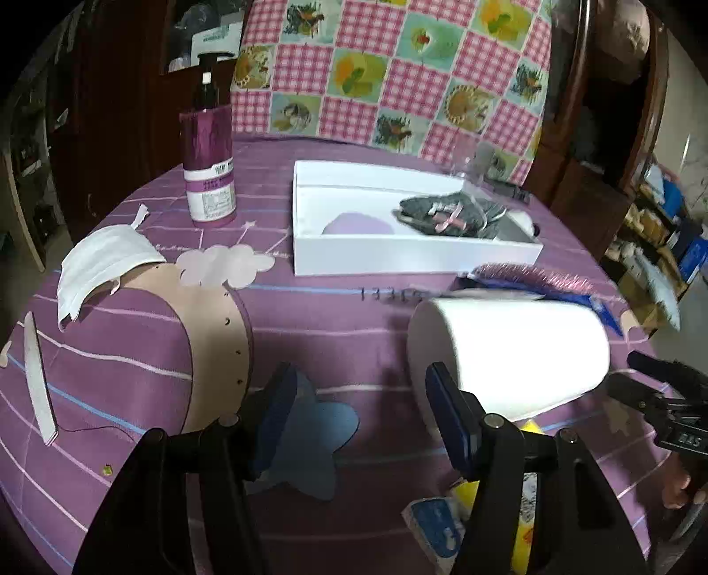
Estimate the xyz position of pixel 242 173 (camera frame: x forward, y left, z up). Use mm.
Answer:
(381, 193, 202)

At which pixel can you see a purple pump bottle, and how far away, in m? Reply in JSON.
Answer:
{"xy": [208, 168], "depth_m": 0.213}

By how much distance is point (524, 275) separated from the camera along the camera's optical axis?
0.175 metres

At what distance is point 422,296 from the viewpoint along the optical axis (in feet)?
0.730

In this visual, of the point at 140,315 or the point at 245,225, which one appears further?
the point at 245,225

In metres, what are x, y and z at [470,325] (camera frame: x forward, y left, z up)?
(0.122, -0.053, -0.014)

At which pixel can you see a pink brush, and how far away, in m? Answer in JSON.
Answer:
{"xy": [531, 274], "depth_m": 0.172}

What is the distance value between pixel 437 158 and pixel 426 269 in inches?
18.68

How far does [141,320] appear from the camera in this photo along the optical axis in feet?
0.522

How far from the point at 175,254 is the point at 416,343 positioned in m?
0.231

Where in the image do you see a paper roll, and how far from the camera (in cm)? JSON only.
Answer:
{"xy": [509, 354], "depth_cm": 11.6}

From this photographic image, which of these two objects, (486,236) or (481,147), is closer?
(486,236)

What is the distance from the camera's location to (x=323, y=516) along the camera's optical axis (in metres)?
0.099

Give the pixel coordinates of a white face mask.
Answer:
(106, 260)

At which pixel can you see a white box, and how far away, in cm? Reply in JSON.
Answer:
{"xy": [416, 259], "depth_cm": 23.0}

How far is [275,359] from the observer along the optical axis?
161 mm

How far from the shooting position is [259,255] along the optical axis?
0.760ft

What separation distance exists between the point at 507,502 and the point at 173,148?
90.0 centimetres

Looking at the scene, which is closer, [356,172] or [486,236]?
[486,236]

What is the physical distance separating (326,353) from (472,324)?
0.303ft

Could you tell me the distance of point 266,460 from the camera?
0.067 metres

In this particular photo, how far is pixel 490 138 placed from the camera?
0.505 meters

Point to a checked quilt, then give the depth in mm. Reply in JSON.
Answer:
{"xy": [398, 67], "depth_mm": 403}
